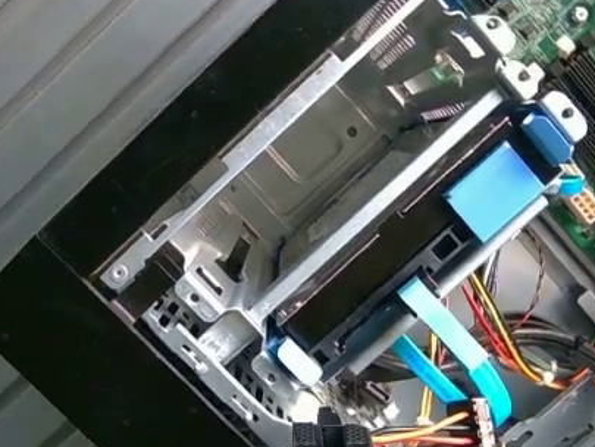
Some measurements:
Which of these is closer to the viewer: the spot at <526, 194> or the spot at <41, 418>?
spot at <526, 194>
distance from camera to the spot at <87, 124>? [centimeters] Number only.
33.6
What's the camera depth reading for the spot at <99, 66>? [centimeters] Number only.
33.1
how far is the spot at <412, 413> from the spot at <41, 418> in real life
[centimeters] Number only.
22.9
